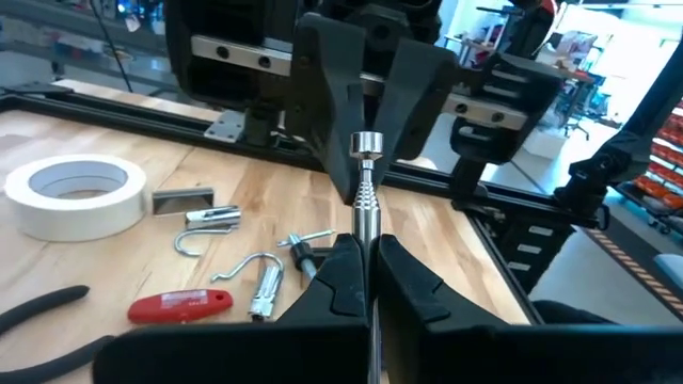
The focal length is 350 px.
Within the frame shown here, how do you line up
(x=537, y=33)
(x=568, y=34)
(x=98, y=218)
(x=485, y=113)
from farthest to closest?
(x=568, y=34), (x=537, y=33), (x=98, y=218), (x=485, y=113)

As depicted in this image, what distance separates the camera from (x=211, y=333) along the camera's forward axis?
0.114 ft

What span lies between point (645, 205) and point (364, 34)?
12.724ft

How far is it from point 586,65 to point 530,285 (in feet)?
14.88

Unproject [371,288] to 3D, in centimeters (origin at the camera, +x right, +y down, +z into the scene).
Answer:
(0.7, 2.5, 9.3)

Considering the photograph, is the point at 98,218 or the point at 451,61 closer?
the point at 451,61

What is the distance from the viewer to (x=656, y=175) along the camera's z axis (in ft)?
10.07

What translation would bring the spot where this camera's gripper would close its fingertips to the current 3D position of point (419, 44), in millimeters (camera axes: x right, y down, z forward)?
(22, -84, 38)

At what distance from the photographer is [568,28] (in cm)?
423.8

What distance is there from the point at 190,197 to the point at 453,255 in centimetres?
33.9

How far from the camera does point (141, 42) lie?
171.3 centimetres

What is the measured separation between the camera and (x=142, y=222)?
37.3cm

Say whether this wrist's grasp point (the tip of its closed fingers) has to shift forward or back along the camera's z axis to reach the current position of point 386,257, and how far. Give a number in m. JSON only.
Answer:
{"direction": "back", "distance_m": 0.022}

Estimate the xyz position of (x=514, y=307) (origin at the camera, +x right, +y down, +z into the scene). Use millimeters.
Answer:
(197, 130, 397)

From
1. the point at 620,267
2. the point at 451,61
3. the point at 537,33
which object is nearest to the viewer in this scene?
the point at 451,61

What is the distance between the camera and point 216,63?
180mm

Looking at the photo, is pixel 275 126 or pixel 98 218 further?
pixel 275 126

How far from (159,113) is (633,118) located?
0.82m

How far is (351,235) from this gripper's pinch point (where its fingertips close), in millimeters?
13

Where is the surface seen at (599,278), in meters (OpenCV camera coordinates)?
(1.512, 0.496, 2.030)

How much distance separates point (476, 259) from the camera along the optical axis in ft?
1.53

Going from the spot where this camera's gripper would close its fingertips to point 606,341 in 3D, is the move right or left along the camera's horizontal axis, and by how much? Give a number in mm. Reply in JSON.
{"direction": "right", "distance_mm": 17}

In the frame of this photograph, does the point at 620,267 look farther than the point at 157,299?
Yes

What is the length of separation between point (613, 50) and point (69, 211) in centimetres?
521.2

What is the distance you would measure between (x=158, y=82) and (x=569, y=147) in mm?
4191

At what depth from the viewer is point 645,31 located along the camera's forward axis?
12.226ft

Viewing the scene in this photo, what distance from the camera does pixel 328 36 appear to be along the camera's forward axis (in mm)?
143
